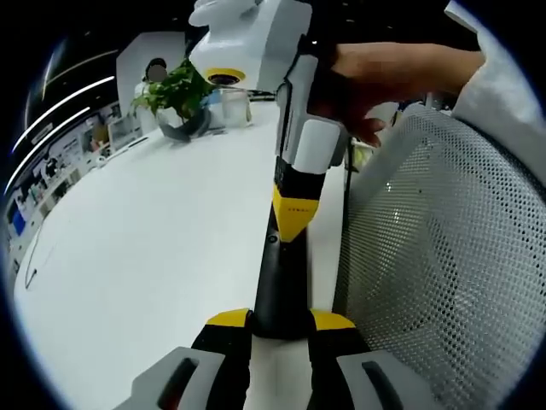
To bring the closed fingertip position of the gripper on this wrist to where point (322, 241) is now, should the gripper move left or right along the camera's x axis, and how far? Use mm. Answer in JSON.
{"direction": "right", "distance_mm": 44}

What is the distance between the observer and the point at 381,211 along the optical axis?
0.161 metres

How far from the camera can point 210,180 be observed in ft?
0.914

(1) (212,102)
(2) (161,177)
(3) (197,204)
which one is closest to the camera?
(3) (197,204)

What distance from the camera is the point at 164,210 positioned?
0.223m

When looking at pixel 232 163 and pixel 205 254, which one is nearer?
pixel 205 254

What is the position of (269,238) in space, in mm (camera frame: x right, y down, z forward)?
(-12, 18, 161)

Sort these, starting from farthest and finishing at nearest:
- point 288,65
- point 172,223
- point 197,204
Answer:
point 197,204 > point 172,223 > point 288,65

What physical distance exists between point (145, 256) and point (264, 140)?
372 millimetres

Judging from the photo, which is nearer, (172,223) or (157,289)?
(157,289)

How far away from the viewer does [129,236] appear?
18.4cm

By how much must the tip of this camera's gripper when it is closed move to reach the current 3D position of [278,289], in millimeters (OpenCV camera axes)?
(0, 2, 3)

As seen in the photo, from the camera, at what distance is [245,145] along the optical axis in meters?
0.398

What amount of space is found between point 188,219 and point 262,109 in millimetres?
878

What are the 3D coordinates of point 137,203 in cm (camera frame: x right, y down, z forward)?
(-25.2, -2.6, 23.9)

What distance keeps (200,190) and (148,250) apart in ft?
0.411

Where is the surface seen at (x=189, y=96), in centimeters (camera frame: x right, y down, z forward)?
(-30.6, -40.5, 43.6)

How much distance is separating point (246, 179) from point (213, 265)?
15.6cm

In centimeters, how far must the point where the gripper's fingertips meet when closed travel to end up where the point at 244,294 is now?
3.6

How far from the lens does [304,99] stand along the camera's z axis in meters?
0.071

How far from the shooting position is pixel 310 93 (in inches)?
2.72

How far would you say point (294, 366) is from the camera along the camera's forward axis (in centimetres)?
9.5

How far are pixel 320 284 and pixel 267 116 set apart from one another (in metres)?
0.738

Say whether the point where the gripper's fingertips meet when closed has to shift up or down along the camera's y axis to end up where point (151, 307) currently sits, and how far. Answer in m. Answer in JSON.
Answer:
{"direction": "down", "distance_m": 0.032}

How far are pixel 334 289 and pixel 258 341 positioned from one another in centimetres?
7.7

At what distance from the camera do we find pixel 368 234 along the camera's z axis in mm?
165

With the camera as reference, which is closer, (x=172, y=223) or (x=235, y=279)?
(x=235, y=279)
